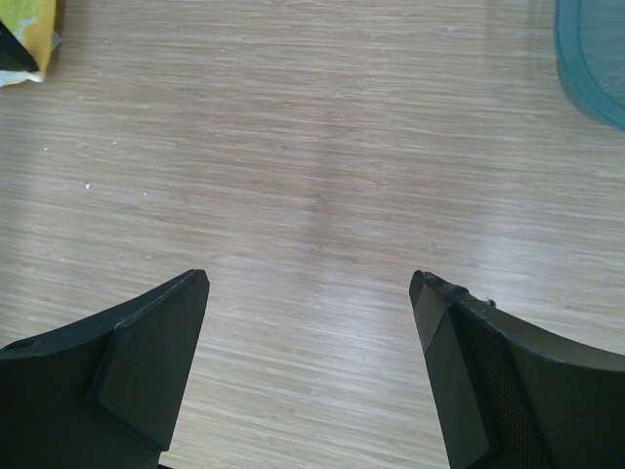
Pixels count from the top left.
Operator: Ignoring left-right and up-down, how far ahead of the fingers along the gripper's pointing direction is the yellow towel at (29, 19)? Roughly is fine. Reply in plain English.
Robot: 312 millimeters in the pointing direction.
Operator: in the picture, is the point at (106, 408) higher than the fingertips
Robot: No.
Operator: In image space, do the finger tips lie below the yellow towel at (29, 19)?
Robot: Yes.
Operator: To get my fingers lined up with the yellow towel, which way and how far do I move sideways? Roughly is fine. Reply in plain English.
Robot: Best guess: 274 millimeters to the left.
